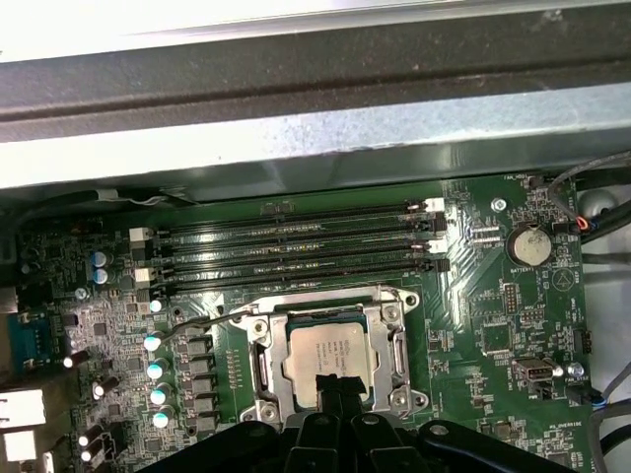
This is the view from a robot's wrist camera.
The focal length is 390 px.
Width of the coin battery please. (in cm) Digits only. 2.3
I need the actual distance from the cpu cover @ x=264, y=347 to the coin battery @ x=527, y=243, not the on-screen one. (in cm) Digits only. 15.0
